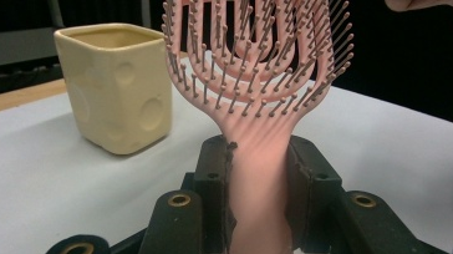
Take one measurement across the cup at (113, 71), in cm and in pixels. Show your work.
True span: about 13.6 cm
Edge pixels: (106, 24), (127, 153)
Apparent span = sqrt((127 - 106)^2 + (153 - 24)^2) = 131 px
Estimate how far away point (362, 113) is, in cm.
42.0
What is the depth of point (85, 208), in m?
0.220
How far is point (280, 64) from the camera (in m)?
0.100
